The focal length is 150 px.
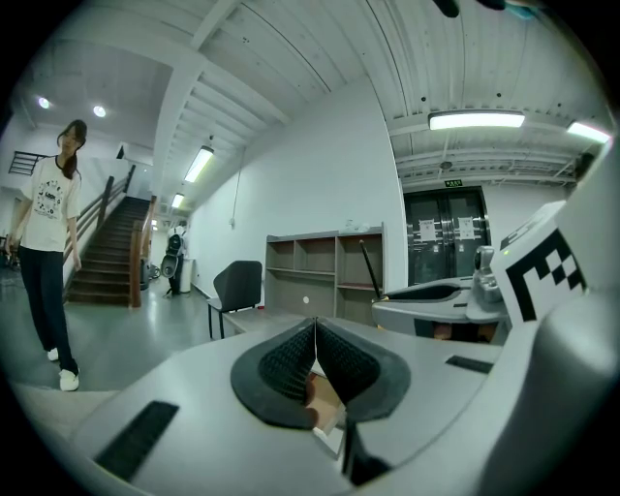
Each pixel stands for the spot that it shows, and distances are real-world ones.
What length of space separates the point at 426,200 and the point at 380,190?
2.907 meters

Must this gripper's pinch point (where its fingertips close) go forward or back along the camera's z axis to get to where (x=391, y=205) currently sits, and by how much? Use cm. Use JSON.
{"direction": "forward", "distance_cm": 64.3}

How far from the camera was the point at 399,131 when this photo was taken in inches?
52.67

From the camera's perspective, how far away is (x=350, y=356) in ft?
0.232

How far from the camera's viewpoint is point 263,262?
54.19 inches

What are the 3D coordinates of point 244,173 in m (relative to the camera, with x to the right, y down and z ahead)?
(-0.932, -1.017, 1.807)

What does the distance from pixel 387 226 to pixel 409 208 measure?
284.9 cm

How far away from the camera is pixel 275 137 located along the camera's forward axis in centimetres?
148.3

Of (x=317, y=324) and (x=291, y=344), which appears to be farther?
(x=317, y=324)

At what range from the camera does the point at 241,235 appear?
1.669 metres

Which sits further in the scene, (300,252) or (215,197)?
(215,197)

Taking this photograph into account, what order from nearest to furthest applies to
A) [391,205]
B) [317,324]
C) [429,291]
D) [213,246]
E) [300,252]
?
[317,324] < [429,291] < [391,205] < [300,252] < [213,246]

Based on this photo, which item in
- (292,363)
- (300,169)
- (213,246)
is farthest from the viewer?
(213,246)

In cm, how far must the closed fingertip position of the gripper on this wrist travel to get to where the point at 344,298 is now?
80.7

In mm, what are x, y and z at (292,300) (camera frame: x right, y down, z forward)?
(-155, 423, 1102)

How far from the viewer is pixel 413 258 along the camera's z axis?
9.122ft

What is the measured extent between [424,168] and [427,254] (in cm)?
174.9

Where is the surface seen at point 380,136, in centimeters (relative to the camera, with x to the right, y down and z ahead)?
(46.3, -75.2, 79.8)

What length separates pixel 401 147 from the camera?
6.050ft

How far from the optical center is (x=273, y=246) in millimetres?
1192

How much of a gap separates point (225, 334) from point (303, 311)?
1.016 metres

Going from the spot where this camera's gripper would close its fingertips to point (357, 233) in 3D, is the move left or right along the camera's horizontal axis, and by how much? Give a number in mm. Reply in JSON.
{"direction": "right", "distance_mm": 230}

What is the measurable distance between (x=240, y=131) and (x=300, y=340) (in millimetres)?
2483

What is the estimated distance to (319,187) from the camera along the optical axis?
1053 millimetres

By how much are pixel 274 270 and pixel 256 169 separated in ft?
4.292

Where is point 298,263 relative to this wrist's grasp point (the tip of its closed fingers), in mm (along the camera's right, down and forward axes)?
(-96, 63, 882)

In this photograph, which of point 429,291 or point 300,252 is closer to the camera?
point 429,291
